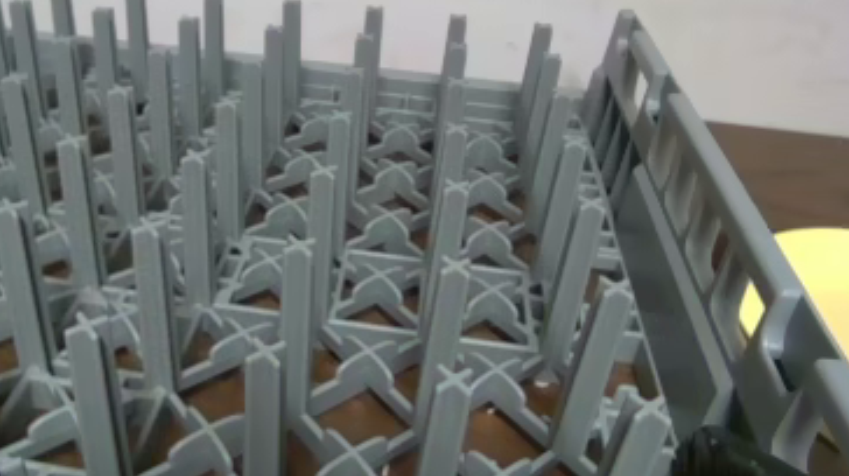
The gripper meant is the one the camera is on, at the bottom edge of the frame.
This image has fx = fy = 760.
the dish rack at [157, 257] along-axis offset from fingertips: 16.1 cm
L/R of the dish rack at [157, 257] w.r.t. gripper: left
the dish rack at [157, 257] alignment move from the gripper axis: left: 5.8 cm / down: 6.3 cm
